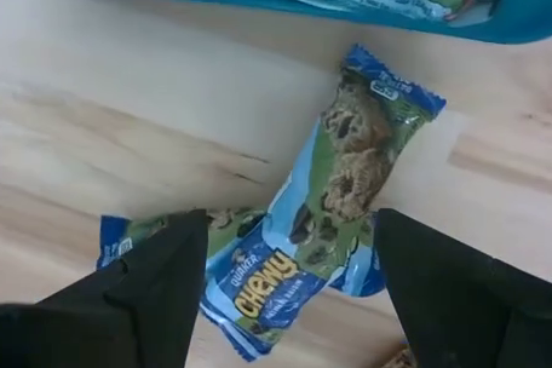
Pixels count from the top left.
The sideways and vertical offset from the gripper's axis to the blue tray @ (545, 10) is six centimetres to the right and six centimetres up.
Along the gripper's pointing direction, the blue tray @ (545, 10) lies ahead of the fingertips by one centimetre.
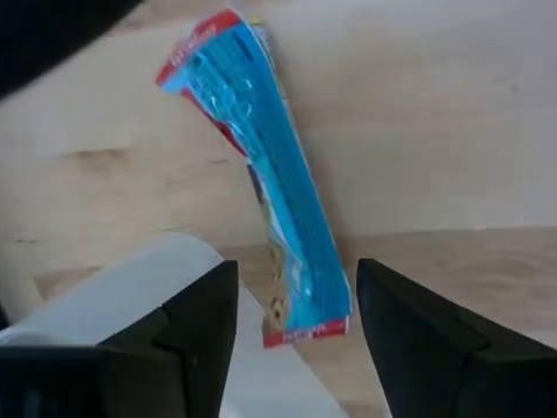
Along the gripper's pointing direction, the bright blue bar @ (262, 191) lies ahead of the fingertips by three centimetres.
